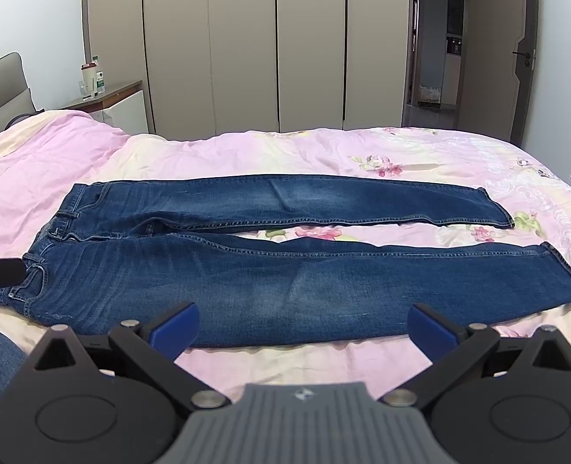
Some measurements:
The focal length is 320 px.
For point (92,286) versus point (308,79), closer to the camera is point (92,286).
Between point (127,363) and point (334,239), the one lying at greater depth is point (334,239).
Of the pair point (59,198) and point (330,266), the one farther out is point (59,198).
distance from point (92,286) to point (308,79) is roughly 178.4 centimeters
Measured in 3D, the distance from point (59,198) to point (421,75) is 464.0 centimeters.
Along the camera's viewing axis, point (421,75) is 395.8 centimeters out.
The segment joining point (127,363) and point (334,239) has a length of 51.3 centimeters.
